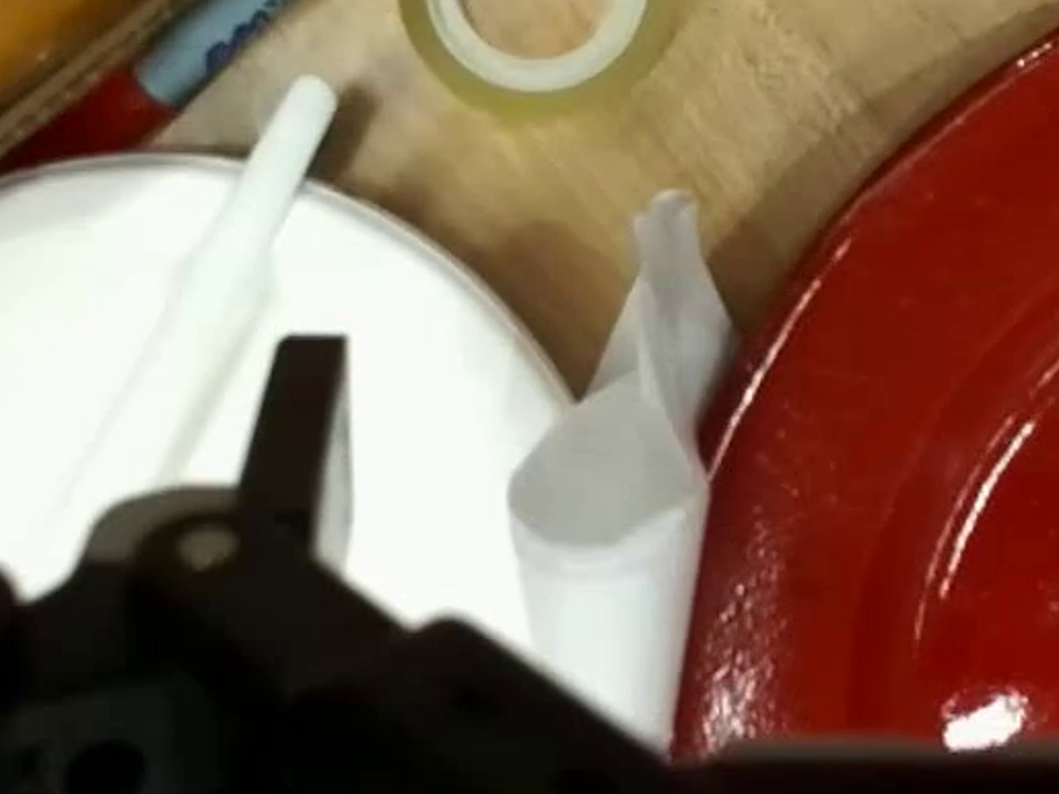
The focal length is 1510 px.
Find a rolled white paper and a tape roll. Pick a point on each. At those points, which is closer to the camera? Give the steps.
Rolled white paper: pixel (615, 599), depth ≈ 20.4 cm
Tape roll: pixel (542, 87), depth ≈ 24.8 cm
Comparison: 20.4 < 24.8
Closer: rolled white paper
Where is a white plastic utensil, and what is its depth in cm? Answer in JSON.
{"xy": [217, 298], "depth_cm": 25.0}
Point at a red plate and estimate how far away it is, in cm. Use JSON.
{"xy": [818, 473], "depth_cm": 24.3}
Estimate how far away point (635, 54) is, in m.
0.247
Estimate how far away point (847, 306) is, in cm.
23.8
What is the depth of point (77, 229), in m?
0.248
